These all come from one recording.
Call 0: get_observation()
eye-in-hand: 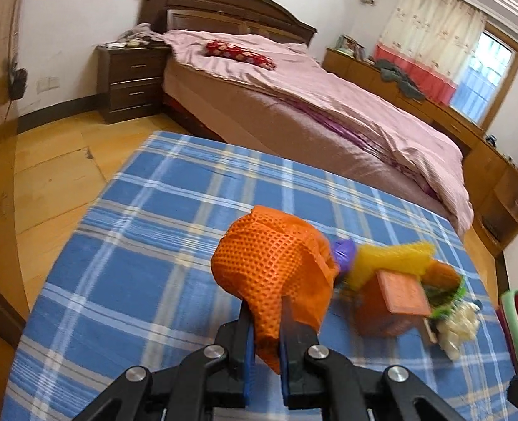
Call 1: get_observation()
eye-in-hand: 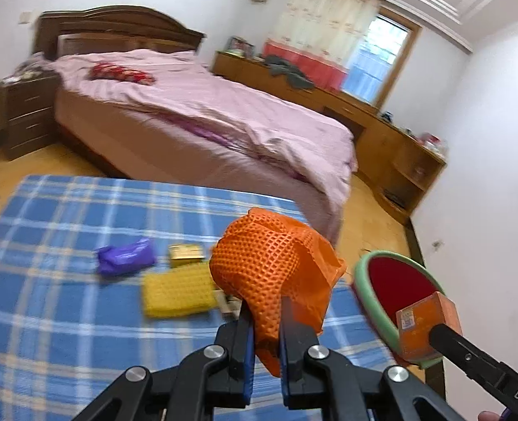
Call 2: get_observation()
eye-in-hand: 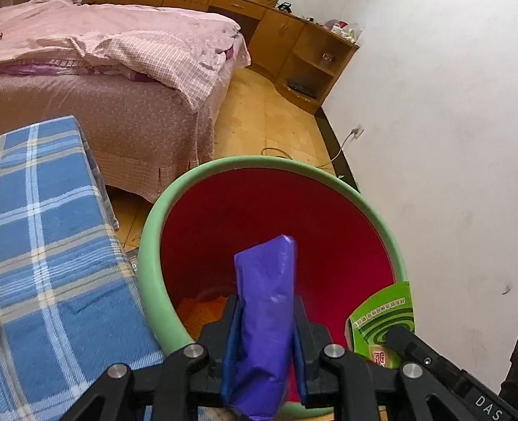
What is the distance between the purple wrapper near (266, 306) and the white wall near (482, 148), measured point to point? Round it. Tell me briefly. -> 100 cm
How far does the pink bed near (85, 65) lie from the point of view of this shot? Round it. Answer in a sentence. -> That's 51 cm.
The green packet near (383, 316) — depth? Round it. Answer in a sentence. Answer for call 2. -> The depth is 16 cm.
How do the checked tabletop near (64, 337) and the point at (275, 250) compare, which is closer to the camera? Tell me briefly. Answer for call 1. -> The point at (275, 250), it seems.
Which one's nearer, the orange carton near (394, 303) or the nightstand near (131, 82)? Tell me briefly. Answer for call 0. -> Going with the orange carton.
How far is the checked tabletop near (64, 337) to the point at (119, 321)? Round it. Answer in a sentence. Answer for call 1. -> That's roughly 6 cm.
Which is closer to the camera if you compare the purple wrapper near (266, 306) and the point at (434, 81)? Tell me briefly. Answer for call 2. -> The purple wrapper near (266, 306), it seems.
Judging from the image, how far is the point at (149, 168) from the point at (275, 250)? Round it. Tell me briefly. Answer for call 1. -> Around 113 cm.
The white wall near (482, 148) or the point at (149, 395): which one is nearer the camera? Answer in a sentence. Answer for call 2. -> It looks like the point at (149, 395) is nearer.
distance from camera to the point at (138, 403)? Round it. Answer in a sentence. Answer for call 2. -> It's about 6 cm away.
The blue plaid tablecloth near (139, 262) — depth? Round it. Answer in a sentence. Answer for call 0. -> The depth is 19 cm.
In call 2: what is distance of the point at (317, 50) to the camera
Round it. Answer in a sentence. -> That's 211 cm.
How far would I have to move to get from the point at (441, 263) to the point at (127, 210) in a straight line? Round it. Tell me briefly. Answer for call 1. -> Estimated: 179 cm.
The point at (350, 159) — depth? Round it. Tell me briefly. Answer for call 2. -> Roughly 153 cm from the viewpoint.
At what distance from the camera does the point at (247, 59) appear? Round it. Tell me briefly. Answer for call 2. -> Looks like 194 cm.
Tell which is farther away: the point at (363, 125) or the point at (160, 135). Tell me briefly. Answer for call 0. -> The point at (363, 125), by depth.
